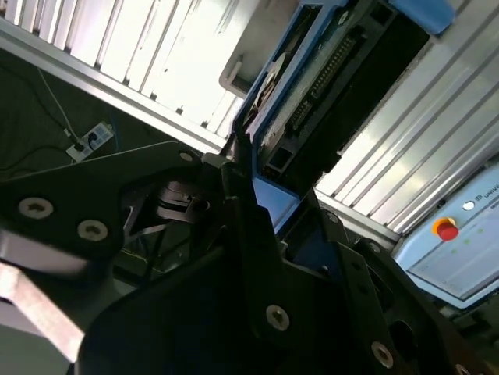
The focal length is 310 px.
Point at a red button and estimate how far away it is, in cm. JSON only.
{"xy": [445, 228], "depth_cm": 48.5}
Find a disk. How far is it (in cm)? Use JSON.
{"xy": [327, 86], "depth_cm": 10.3}
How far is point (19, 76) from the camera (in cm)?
119.3
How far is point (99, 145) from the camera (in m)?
1.330
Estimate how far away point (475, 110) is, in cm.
43.6
